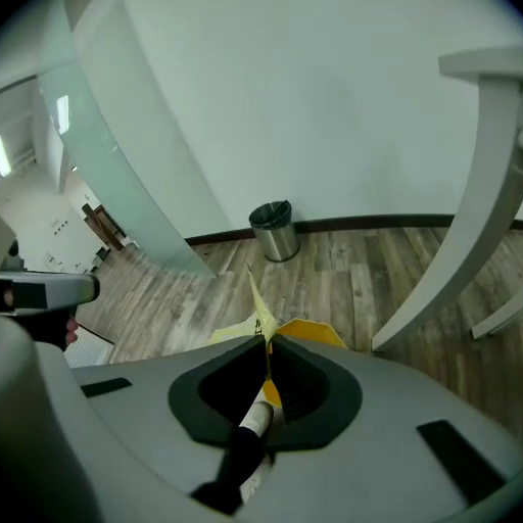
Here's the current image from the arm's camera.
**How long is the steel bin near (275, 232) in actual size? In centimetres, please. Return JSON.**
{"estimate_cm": 36.1}

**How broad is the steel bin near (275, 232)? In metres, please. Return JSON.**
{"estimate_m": 0.216}

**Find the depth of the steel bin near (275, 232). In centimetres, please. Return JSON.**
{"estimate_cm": 80.0}

